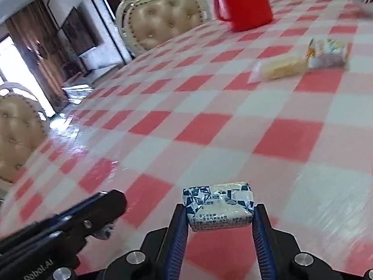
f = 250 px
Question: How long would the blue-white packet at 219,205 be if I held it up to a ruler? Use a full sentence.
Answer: The estimate for the length of the blue-white packet at 219,205 is 3.4 cm.

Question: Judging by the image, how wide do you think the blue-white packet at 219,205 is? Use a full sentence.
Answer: Width-wise, the blue-white packet at 219,205 comes in at 2.3 cm.

